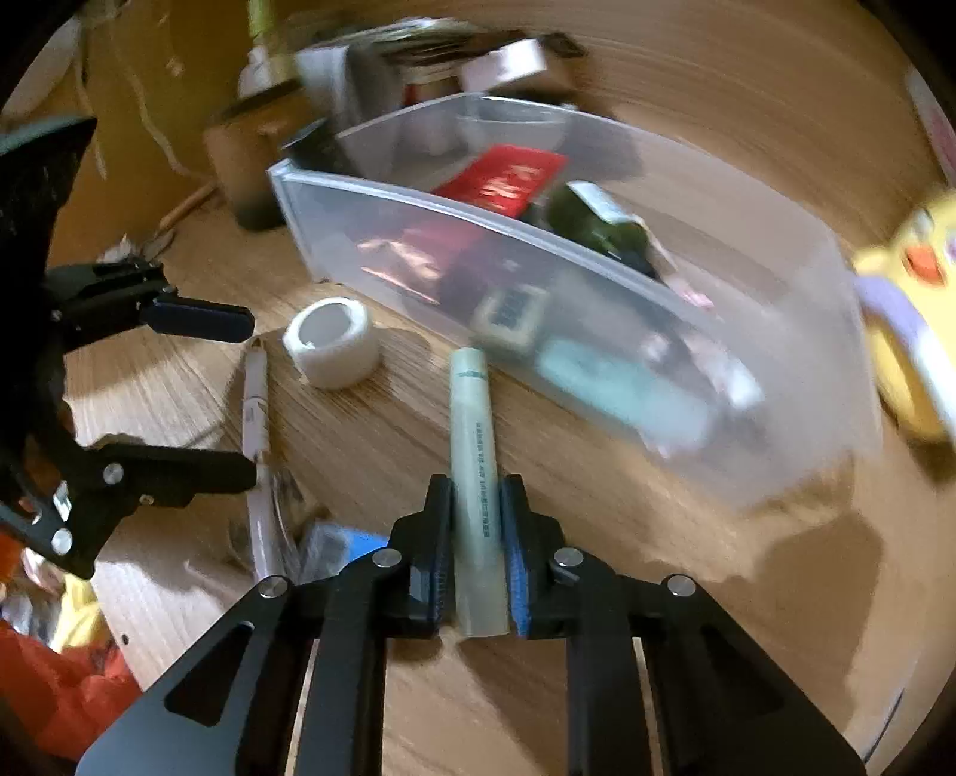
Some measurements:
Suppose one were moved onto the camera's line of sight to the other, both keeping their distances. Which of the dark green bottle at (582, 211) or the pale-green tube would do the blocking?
The pale-green tube
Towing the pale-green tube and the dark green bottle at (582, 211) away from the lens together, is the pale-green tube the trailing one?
Yes
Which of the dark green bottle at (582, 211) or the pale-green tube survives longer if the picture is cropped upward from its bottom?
The dark green bottle
